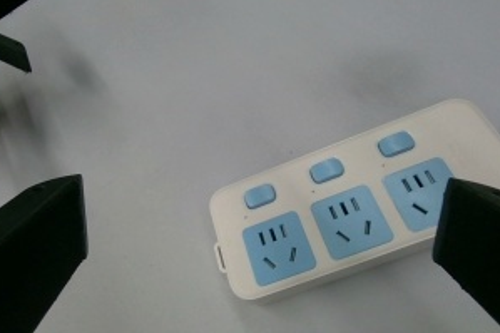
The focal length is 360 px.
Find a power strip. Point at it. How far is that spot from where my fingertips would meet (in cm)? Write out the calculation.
Where the fingertips would meet: pixel (250, 186), depth ≈ 11.2 cm
Power strip: pixel (331, 213), depth ≈ 20.1 cm
Ahead = object depth − fingertip depth = 20.1 − 11.2 = 8.9 cm
Right of the fingertips ≈ 5.2 cm
Down from the fingertips ≈ 2.1 cm
Total distance = √(ahead² + right² + down²) = √(8.9² + 5.2² + 2.1²) = 10.5 cm
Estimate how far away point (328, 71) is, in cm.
27.9
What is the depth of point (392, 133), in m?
0.211
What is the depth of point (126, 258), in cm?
26.2
